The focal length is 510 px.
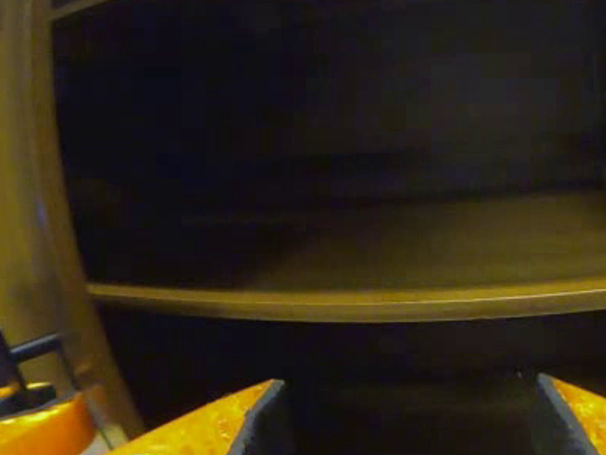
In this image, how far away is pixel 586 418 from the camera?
0.350 ft

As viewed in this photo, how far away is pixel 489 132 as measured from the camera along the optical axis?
1.898ft

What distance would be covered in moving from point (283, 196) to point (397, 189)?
0.15 m

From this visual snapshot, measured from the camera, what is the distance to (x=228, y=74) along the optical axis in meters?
0.65

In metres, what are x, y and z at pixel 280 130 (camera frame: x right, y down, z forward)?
(-0.032, -0.143, 0.648)

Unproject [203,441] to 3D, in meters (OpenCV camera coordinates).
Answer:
(-0.027, 0.061, 0.115)

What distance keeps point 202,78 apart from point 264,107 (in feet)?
0.34

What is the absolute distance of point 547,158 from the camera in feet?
1.86

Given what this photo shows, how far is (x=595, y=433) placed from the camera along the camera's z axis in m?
0.10

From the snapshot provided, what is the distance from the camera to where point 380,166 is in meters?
0.63

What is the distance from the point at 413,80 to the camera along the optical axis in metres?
0.59

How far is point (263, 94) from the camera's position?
641 millimetres

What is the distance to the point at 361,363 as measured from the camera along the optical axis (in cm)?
70.2

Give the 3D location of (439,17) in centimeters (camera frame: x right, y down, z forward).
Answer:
(16.2, -29.5, 55.5)
